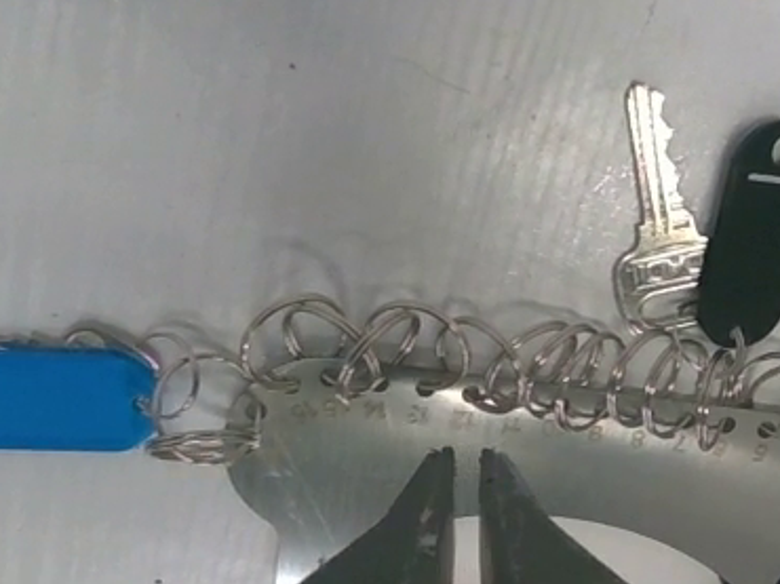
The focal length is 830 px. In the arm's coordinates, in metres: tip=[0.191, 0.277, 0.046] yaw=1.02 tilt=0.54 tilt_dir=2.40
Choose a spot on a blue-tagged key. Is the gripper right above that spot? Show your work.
Blue-tagged key: pixel (28, 397)
Where the gripper would land: (450, 405)
Gap right in the picture: about -0.085 m
Gap up in the picture: about 0.007 m
Picture right, in the arm's axes = (cos(yaw), sin(yaw)) = (cos(1.02), sin(1.02)) = (0.523, 0.852)
Picture up, in the arm's axes = (-sin(yaw), cos(yaw)) = (-0.852, 0.523)
Move = gap right * picture right + gap up * picture up = -0.085 * (0.523, 0.852) + 0.007 * (-0.852, 0.523) = (-0.050, -0.069) m
New position = tip + move = (0.191, 0.277) + (-0.050, -0.069) = (0.141, 0.208) m
Length of the move = sqrt((-0.050)^2 + (-0.069)^2) = 0.085 m
Lined up (within 0.02 m)? 0.085 >= 0.02, so no
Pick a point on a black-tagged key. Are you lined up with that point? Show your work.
Black-tagged key: pixel (772, 182)
Where the gripper would land: (450, 405)
Gap right in the picture: about 0.067 m
Gap up in the picture: about 0.046 m
Picture right, in the arm's axes = (cos(yaw), sin(yaw)) = (cos(1.02), sin(1.02)) = (0.523, 0.852)
Picture up, in the arm's axes = (-sin(yaw), cos(yaw)) = (-0.852, 0.523)
Move = gap right * picture right + gap up * picture up = 0.067 * (0.523, 0.852) + 0.046 * (-0.852, 0.523) = (-0.004, 0.081) m
New position = tip + move = (0.191, 0.277) + (-0.004, 0.081) = (0.187, 0.358) m
Length of the move = sqrt((-0.004)^2 + 0.081^2) = 0.081 m
Lined up (within 0.02 m)? 0.081 >= 0.02, so no
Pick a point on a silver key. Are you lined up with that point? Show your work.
Silver key: pixel (660, 270)
Where the gripper would land: (450, 405)
Gap right in the picture: about 0.046 m
Gap up in the picture: about 0.027 m
Picture right, in the arm's axes = (cos(yaw), sin(yaw)) = (cos(1.02), sin(1.02)) = (0.523, 0.852)
Picture up, in the arm's axes = (-sin(yaw), cos(yaw)) = (-0.852, 0.523)
Move = gap right * picture right + gap up * picture up = 0.046 * (0.523, 0.852) + 0.027 * (-0.852, 0.523) = (0.001, 0.053) m
New position = tip + move = (0.191, 0.277) + (0.001, 0.053) = (0.192, 0.330) m
Length of the move = sqrt(0.001^2 + 0.053^2) = 0.053 m
Lined up (within 0.02 m)? 0.053 >= 0.02, so no
